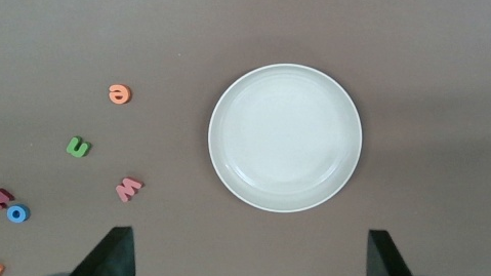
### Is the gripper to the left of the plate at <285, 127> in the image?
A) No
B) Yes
B)

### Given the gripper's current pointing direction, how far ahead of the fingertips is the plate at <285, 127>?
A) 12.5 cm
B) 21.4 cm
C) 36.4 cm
C)

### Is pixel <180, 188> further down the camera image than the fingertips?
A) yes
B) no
B)

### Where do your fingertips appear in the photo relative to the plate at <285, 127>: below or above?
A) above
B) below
B)

